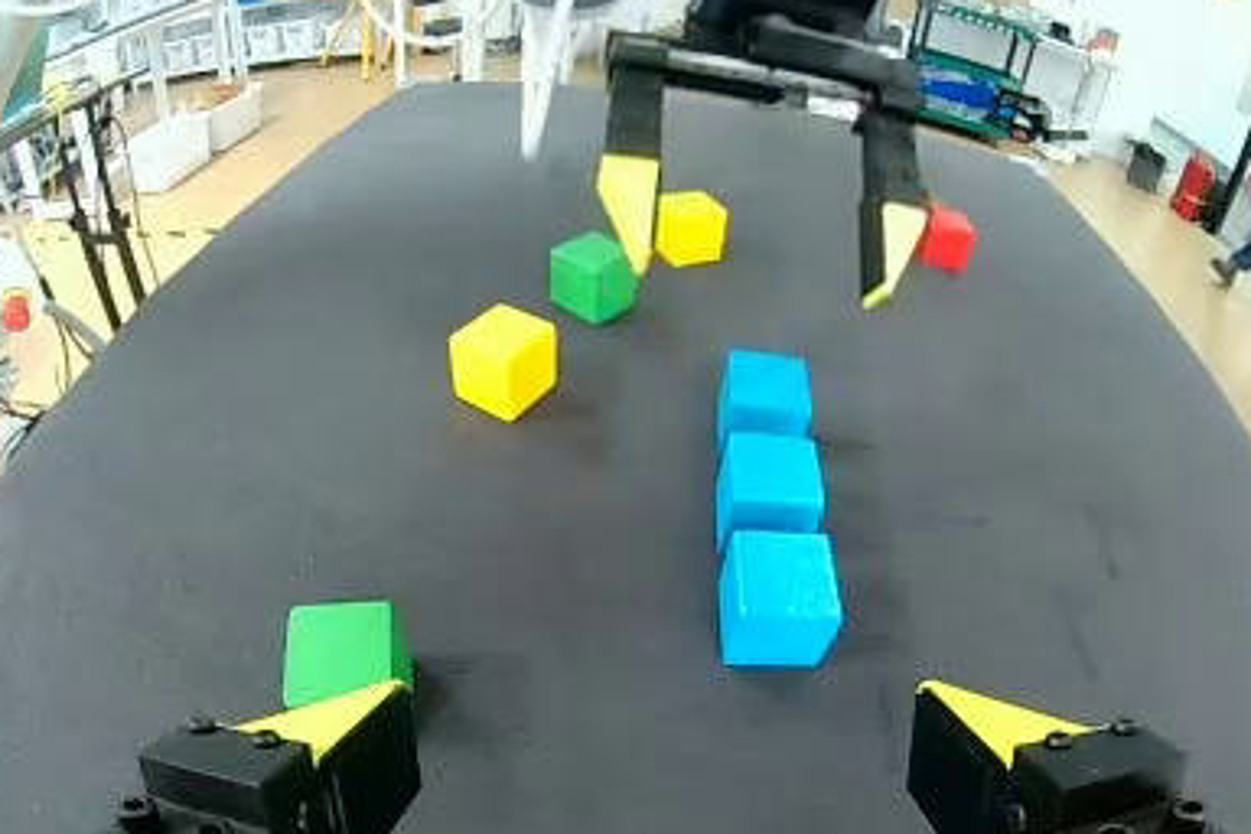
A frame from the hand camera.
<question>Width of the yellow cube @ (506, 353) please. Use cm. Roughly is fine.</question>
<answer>4 centimetres</answer>
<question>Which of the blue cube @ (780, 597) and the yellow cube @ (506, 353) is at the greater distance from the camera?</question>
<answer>the yellow cube</answer>
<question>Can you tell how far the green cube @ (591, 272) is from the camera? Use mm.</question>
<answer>300 millimetres</answer>
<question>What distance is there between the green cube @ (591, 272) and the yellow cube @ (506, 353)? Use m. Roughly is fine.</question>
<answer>0.07 metres</answer>
